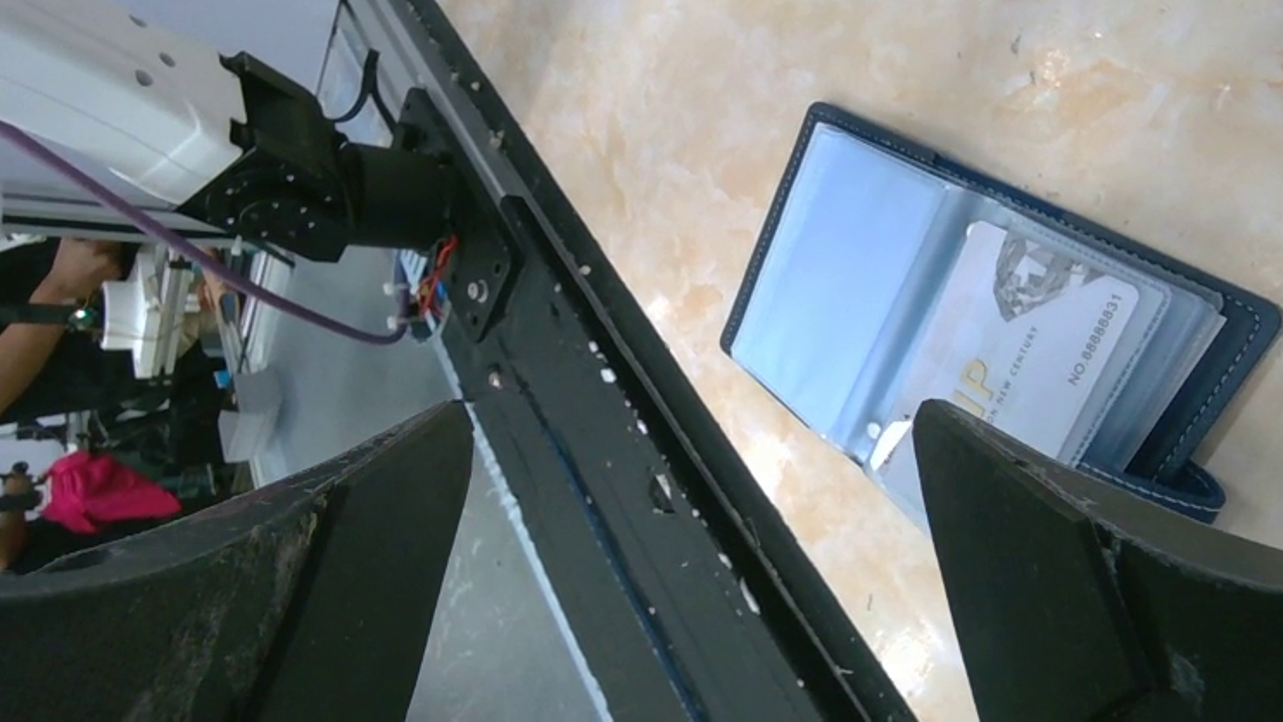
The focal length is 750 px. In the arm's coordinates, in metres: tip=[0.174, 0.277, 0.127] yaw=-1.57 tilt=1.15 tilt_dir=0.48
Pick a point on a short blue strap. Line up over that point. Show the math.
Short blue strap: pixel (1187, 489)
Where the gripper would land: (967, 400)
Offset right in the image ≈ 0.060 m
Offset up in the image ≈ -0.020 m
Image right, in the arm's axes = (cos(yaw), sin(yaw)) = (cos(-1.57), sin(-1.57)) = (0.001, -1.000)
Image up, in the arm's axes = (-sin(yaw), cos(yaw)) = (1.000, 0.001)
Move = offset right × image right + offset up × image up = 0.060 × (0.001, -1.000) + (-0.020) × (1.000, 0.001) = (-0.020, -0.060) m
New position = tip + move = (0.174, 0.277) + (-0.020, -0.060) = (0.154, 0.217) m
Distance to move = √((-0.020)² + (-0.060)²) = 0.063 m
Lined up already (within 0.02 m)? 0.063 ≥ 0.02, so no
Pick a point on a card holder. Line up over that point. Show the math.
Card holder: pixel (860, 237)
Where the gripper would land: (967, 400)
Offset right in the image ≈ -0.031 m
Offset up in the image ≈ 0.053 m
Image right, in the arm's axes = (cos(yaw), sin(yaw)) = (cos(-1.57), sin(-1.57)) = (0.001, -1.000)
Image up, in the arm's axes = (-sin(yaw), cos(yaw)) = (1.000, 0.001)
Move = offset right × image right + offset up × image up = -0.031 × (0.001, -1.000) + 0.053 × (1.000, 0.001) = (0.053, 0.031) m
New position = tip + move = (0.174, 0.277) + (0.053, 0.031) = (0.227, 0.308) m
Distance to move = √(0.053² + 0.031²) = 0.061 m
Lined up already (within 0.02 m)? 0.061 ≥ 0.02, so no
